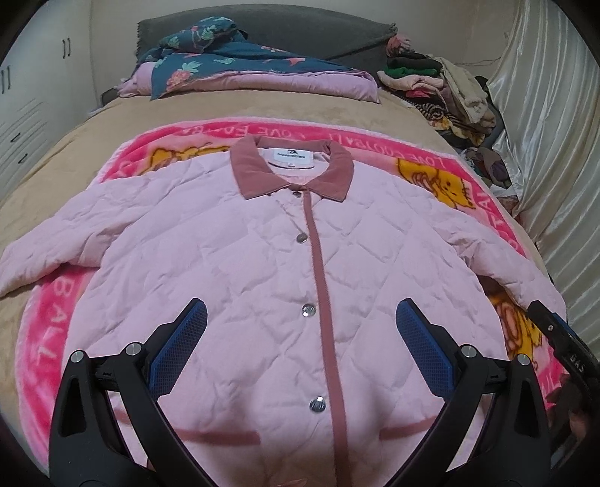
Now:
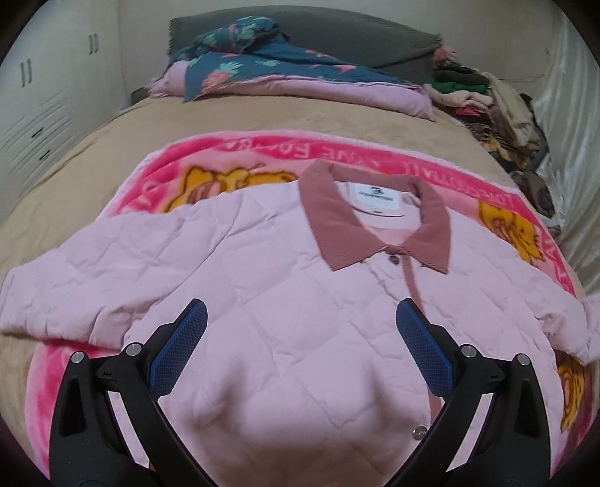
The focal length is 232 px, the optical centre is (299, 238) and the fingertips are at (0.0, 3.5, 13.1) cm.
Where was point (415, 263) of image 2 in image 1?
[314, 195]
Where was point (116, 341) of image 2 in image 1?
[99, 256]
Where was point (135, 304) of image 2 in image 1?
[114, 226]
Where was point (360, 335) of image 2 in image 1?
[259, 237]
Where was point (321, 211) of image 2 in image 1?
[242, 165]
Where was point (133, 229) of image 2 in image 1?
[114, 187]
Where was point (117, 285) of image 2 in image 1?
[103, 220]
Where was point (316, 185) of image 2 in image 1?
[241, 149]
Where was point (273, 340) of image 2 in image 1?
[200, 240]
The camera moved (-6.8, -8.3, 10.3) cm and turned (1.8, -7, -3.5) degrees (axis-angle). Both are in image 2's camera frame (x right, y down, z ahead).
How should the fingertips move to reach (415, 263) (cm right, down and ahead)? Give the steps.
Same point in image 1: (314, 195)
Lens distortion: too large to triangulate
Estimated depth ~ 25.2 cm
Right of the camera ~ 13.9 cm
Down from the camera ~ 2.9 cm
Offset = (right, down, depth) - fingertips = (13.9, 2.9, 25.2) - (0.0, 3.5, 13.1) = (13.9, -0.6, 12.1) cm
Between the fingers? no
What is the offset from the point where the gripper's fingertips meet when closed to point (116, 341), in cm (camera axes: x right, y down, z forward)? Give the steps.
Same point in image 1: (99, 256)
Lens distortion: too large to triangulate
Estimated depth ~ 15.7 cm
Right of the camera ~ -18.1 cm
Down from the camera ~ 10.1 cm
Offset = (right, down, depth) - fingertips = (-18.1, 10.1, 15.7) - (0.0, 3.5, 13.1) = (-18.1, 6.6, 2.6) cm
Between the fingers? no
